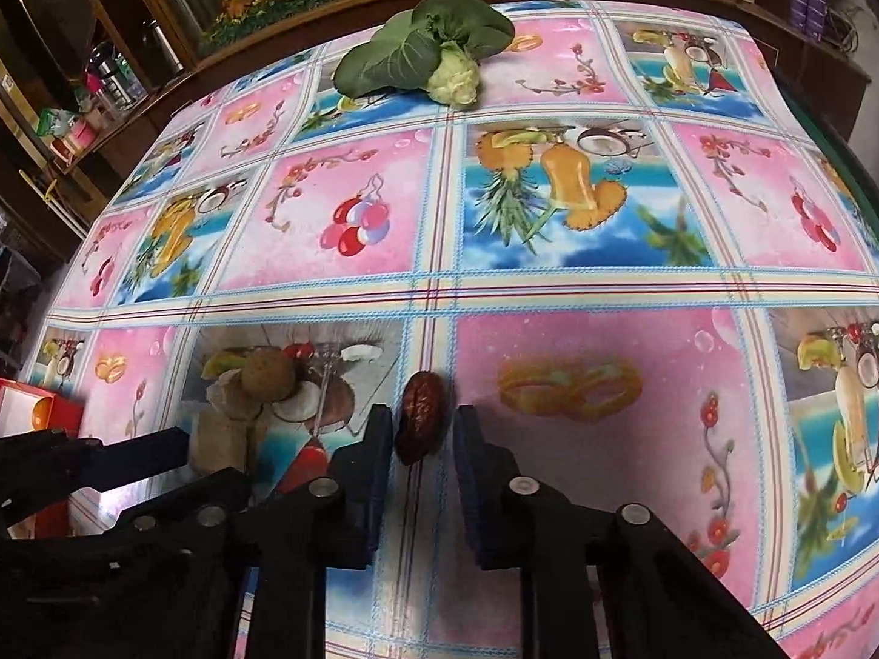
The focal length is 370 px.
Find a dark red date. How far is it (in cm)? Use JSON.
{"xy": [421, 418], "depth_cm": 12.1}
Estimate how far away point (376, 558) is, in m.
0.112
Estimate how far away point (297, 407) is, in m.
0.150
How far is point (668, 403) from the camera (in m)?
0.113
